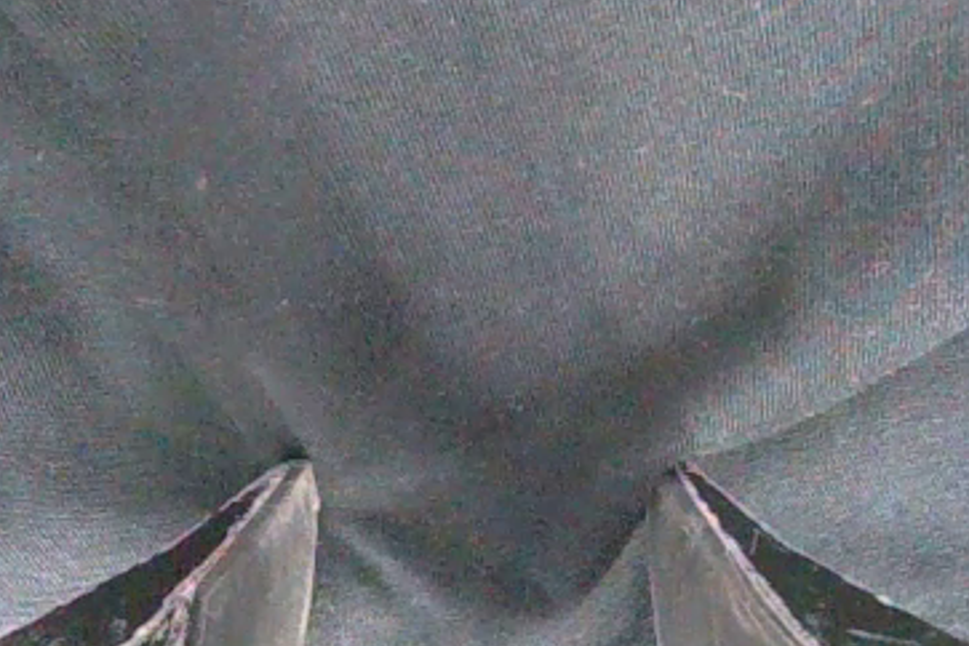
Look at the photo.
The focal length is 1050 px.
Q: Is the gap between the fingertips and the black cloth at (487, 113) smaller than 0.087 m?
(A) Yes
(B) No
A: (A) Yes
